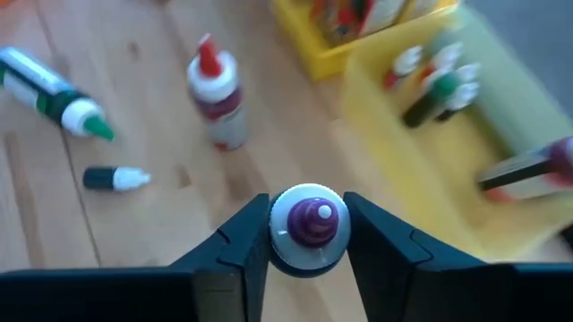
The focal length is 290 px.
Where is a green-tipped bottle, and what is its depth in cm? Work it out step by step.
Position in the image: (38, 88)
Endpoints: (43, 114), (64, 81)
Size in the image = sqrt((64 - 43)^2 + (114 - 81)^2) = 39 px
True size: about 3.2 cm
Distance from the camera = focal length * true size / size in the image = 290 * 3.2 / 39 = 23.8 cm
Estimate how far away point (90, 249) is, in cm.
22.3
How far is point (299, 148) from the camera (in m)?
0.26
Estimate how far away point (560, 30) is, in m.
0.33
